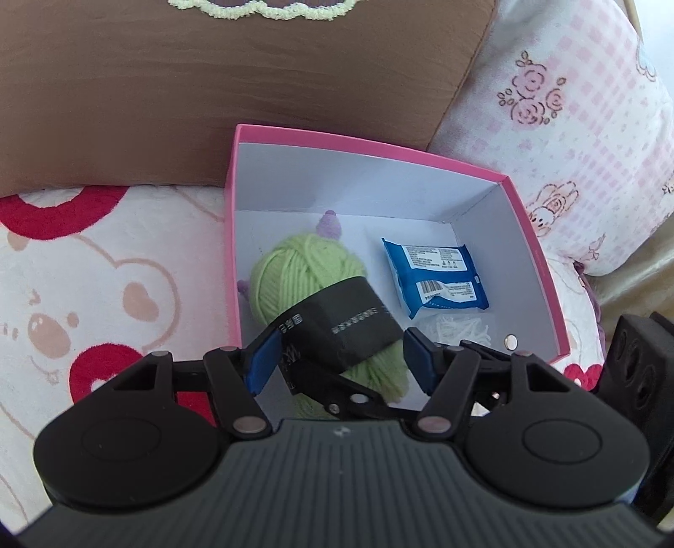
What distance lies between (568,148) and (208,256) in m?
0.415

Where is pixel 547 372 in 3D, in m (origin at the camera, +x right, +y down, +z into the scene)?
(0.062, 0.034, 0.074)

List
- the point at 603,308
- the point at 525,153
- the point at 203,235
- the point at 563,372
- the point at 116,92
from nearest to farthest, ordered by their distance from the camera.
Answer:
the point at 116,92 < the point at 203,235 < the point at 525,153 < the point at 563,372 < the point at 603,308

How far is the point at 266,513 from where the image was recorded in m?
0.037

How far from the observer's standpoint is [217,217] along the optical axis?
0.917 feet

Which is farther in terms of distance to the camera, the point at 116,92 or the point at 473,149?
the point at 473,149

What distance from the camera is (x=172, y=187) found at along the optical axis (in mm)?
273

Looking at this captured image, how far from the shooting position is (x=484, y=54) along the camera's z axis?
252mm

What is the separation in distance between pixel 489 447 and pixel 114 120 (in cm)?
29.2

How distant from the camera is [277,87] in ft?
0.665

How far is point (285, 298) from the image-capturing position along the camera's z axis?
5.98 inches

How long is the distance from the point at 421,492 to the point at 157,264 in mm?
263

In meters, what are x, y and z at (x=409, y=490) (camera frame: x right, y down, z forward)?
(0.012, 0.040, 0.042)

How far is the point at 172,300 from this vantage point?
0.233 meters

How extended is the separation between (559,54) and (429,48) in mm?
152

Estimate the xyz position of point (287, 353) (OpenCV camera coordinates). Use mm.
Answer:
(-25, 44, 142)

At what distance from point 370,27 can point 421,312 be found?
255mm

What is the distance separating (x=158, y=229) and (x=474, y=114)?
333mm

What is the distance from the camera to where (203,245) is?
0.864 ft

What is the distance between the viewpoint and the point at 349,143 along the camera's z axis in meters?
0.233

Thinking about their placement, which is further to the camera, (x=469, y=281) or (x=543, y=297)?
(x=469, y=281)

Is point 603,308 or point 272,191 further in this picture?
point 603,308

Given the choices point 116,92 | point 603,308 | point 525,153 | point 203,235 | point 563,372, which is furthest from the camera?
point 603,308
